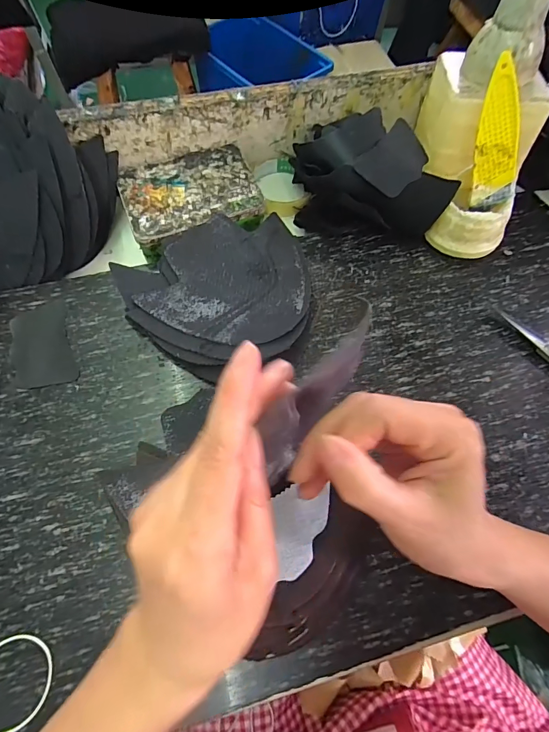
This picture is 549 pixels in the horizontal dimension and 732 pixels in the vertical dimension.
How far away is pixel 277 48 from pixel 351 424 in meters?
1.43

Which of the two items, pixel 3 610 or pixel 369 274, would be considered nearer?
pixel 3 610

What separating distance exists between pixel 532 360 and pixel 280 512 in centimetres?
29.2

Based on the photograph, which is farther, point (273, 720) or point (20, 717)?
point (273, 720)

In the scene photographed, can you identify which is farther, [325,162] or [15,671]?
[325,162]

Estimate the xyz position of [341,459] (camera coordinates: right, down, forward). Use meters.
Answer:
(0.030, 0.042, 0.170)

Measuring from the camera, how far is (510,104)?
35.0 cm

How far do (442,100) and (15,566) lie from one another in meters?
0.58

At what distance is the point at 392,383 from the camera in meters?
0.37

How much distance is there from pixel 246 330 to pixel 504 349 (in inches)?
10.24

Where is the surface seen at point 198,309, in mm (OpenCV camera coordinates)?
(-75, -56, 375)

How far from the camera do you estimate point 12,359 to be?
0.37m

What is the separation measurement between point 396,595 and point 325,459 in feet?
0.64

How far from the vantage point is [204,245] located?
401 millimetres

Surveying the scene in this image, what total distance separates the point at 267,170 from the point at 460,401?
1.224ft

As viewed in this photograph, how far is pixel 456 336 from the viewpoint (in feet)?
1.28

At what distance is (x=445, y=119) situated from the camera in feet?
1.30

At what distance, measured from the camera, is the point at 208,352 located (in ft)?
1.17

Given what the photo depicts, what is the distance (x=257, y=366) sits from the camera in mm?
155

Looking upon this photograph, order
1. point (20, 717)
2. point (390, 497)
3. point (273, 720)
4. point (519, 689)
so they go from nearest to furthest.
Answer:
point (390, 497) → point (20, 717) → point (273, 720) → point (519, 689)

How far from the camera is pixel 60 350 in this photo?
37.4 cm

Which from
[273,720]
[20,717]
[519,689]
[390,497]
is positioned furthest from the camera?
[519,689]

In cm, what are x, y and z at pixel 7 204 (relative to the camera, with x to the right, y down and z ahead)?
(-25.5, -15.4, 36.4)
